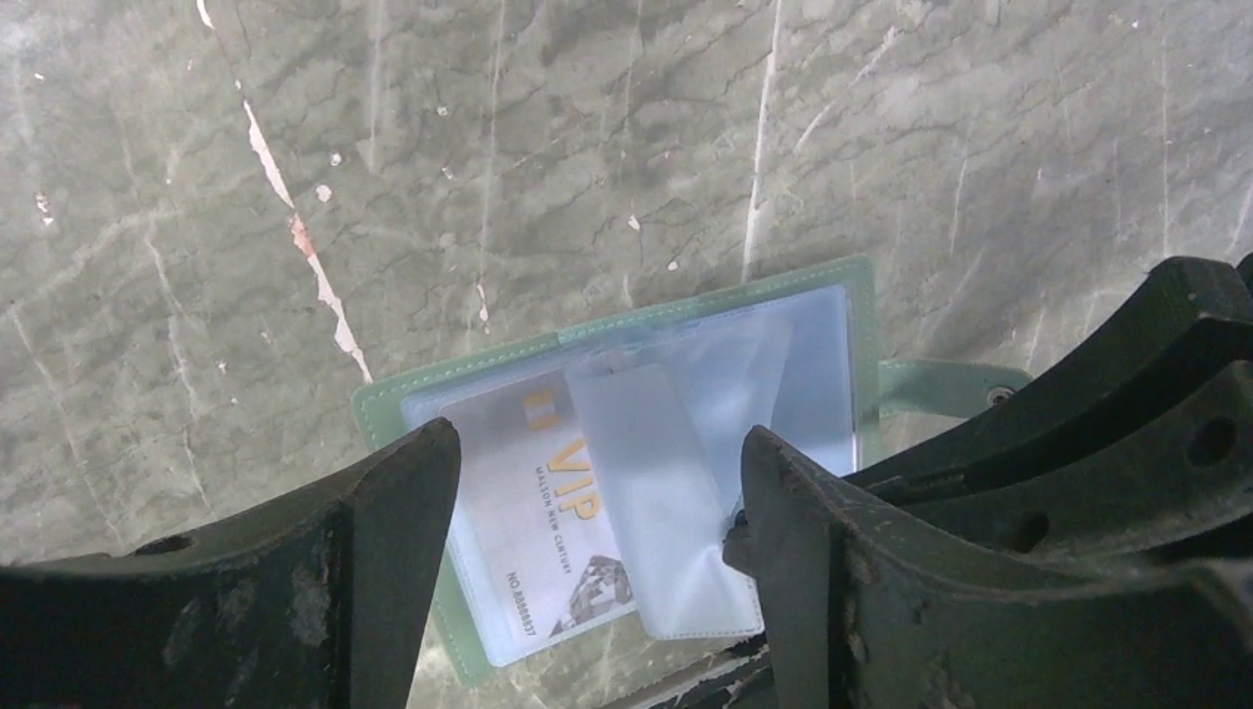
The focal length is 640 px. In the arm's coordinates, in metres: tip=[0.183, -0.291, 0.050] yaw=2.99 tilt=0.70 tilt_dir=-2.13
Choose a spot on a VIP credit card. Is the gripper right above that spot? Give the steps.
VIP credit card: pixel (554, 584)
Where the gripper would land: (567, 392)
Gap right in the image ≈ -0.005 m
Gap up in the image ≈ -0.062 m
Image right, in the arm's axes = (cos(yaw), sin(yaw)) = (cos(2.99), sin(2.99)) = (-0.989, 0.151)
Image up, in the arm's axes = (-sin(yaw), cos(yaw)) = (-0.151, -0.989)
Move = gap right * image right + gap up * image up = -0.005 * (-0.989, 0.151) + (-0.062) * (-0.151, -0.989) = (0.014, 0.061) m
New position = tip + move = (0.183, -0.291) + (0.014, 0.061) = (0.197, -0.230) m
Distance to move = sqrt(0.014^2 + 0.061^2) = 0.063 m
Lined up (within 0.02 m)? 0.063 >= 0.02, so no
